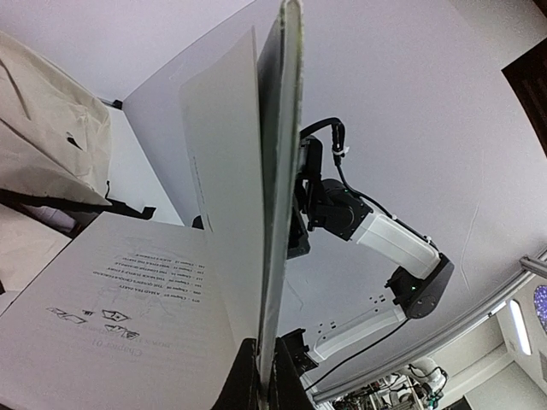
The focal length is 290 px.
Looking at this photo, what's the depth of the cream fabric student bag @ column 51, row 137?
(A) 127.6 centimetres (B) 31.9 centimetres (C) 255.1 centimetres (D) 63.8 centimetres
(B)

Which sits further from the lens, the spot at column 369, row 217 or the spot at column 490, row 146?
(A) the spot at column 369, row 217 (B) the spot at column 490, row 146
(B)

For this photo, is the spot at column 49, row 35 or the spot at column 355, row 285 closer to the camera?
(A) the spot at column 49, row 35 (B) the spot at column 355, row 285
(A)

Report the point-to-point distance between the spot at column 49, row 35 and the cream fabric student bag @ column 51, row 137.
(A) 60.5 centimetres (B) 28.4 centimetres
(B)

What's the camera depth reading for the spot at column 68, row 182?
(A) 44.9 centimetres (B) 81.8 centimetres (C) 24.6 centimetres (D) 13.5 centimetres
(C)

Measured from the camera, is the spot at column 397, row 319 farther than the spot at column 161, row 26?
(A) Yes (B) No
(B)

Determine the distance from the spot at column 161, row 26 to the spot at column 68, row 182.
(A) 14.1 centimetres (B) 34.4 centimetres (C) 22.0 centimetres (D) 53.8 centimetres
(D)

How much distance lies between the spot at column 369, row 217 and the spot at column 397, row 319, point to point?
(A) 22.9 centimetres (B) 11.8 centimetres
(A)

